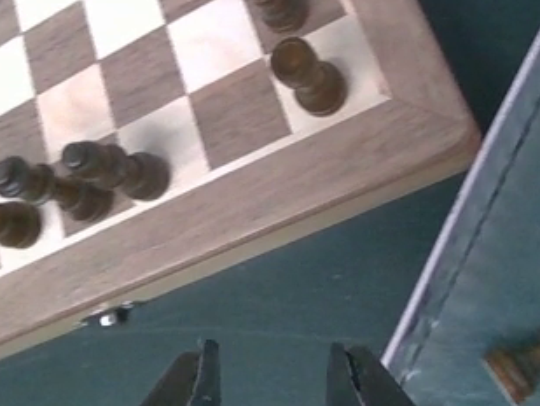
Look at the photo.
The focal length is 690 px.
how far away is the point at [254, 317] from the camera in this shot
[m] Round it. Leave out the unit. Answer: 0.24
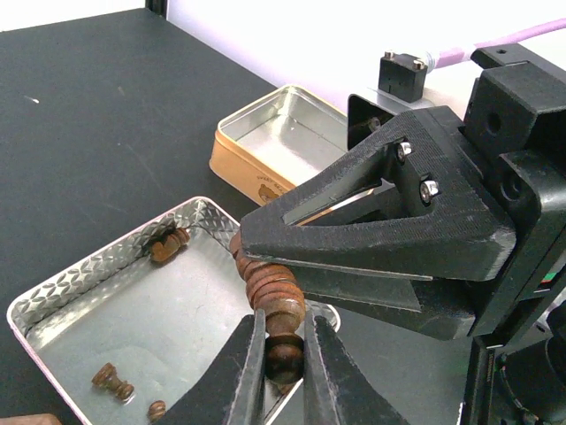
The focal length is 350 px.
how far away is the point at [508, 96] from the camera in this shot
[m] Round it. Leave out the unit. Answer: 0.10
